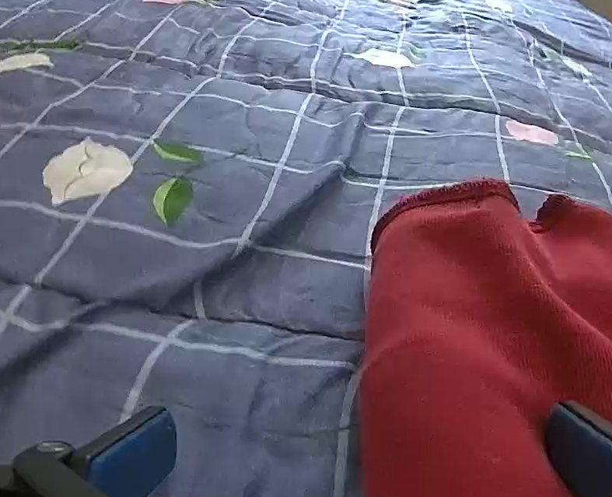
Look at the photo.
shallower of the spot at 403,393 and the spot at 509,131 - the spot at 403,393
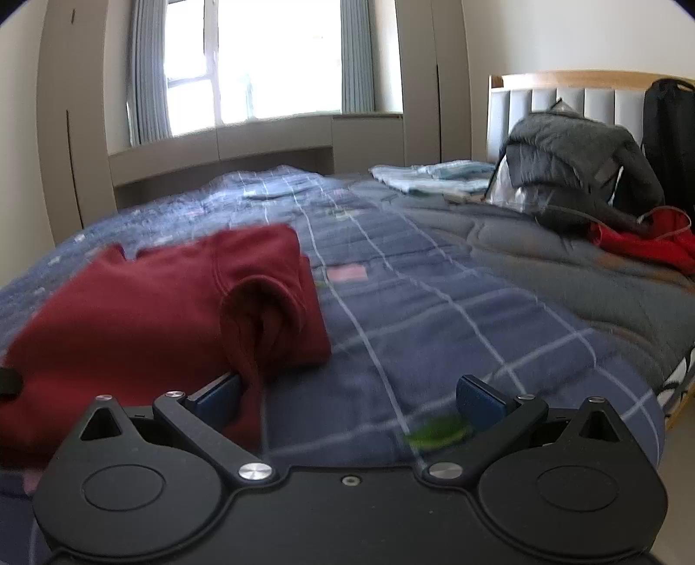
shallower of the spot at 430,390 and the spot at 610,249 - the spot at 430,390
